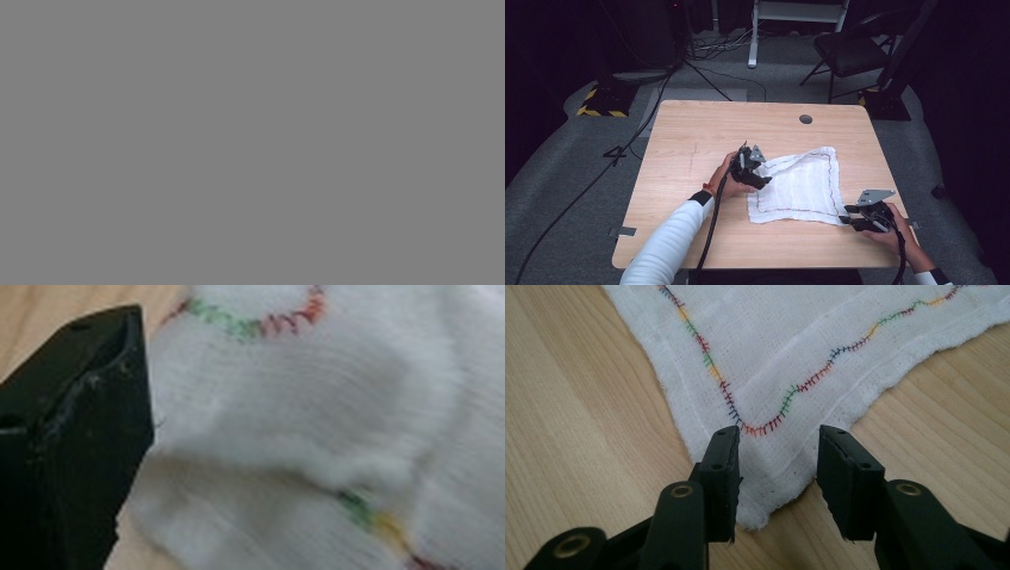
Operator: Who is nearer to the camera, the cloth seen at (331,396) or the point at (12,402)?
Robot: The point at (12,402).
Operator: Range to the point at (268,481)? Round it.
Robot: Depth: 5 inches.
Operator: From the camera, how far is the point at (456,346)? Round it.
Robot: That's 5 inches.
Operator: How far from the camera would you say the point at (241,485) is? Round it.
Robot: Maybe 5 inches.
Operator: Could you estimate how far the point at (408,393) is from the camera? Round it.
Robot: Approximately 5 inches.
Operator: What's the z-distance of the point at (458,494) from the camera? Round it.
Robot: It's about 5 inches away.
Operator: How far from the camera would you say the point at (324,360) is? Round it.
Robot: Maybe 5 inches.
Operator: Estimate the real-world distance between the cloth seen at (331,396) and the point at (12,402). Round it.
Robot: The distance is about 3 inches.
